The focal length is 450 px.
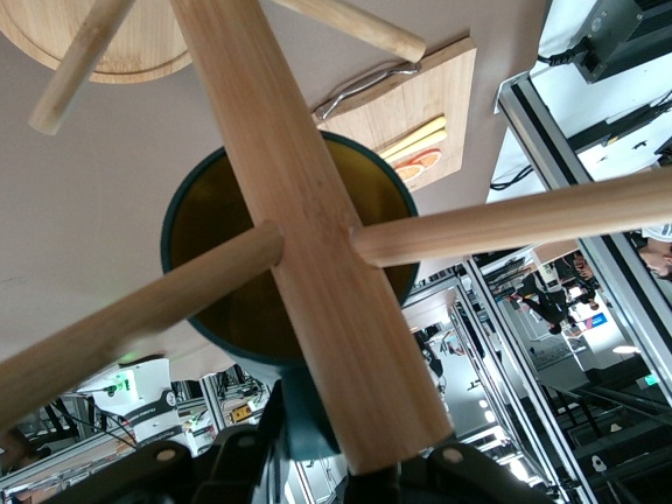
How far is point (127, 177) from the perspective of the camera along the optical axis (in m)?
0.459

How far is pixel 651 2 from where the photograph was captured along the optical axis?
468 mm

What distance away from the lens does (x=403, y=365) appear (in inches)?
3.75

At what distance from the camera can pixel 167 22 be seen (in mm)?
307

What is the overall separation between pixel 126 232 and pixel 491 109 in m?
0.517

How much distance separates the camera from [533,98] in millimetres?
575

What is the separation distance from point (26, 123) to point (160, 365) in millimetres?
957

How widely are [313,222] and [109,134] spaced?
36.2 centimetres

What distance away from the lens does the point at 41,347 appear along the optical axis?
8.1 cm

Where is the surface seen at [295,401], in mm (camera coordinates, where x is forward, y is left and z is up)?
(123, 11, -41)

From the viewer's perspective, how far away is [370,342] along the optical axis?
9.5 centimetres

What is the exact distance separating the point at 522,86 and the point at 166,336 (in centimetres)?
90.5

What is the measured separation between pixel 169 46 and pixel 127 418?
3.478 ft

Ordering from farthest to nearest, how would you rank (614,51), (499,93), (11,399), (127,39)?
(499,93)
(614,51)
(127,39)
(11,399)

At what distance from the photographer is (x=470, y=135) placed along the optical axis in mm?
699

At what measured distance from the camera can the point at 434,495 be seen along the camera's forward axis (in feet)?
0.348

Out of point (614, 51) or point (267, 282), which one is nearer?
point (267, 282)

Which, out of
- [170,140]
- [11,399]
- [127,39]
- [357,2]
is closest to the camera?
[11,399]

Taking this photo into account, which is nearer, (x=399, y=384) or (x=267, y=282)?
(x=399, y=384)

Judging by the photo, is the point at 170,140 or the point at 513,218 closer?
the point at 513,218

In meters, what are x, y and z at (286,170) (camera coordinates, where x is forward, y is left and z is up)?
(0.107, 0.012, 0.019)

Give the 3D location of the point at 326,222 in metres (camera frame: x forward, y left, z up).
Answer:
(0.102, 0.002, 0.007)

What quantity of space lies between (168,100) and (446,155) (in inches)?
17.19
